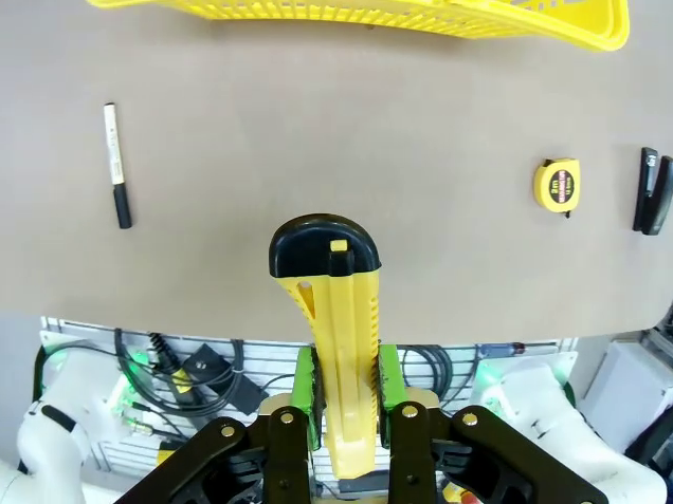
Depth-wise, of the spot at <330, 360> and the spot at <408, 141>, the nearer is the spot at <330, 360>.
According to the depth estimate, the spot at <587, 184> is 0.403 meters from the camera.
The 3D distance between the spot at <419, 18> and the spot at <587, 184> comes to 0.308 meters.
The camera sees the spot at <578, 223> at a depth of 0.420 meters.
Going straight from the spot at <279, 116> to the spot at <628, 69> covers 0.447 meters.
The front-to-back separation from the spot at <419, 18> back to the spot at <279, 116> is 0.109 meters.
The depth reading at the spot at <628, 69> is 0.352 meters.
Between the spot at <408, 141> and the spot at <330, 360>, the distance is 0.297 meters.
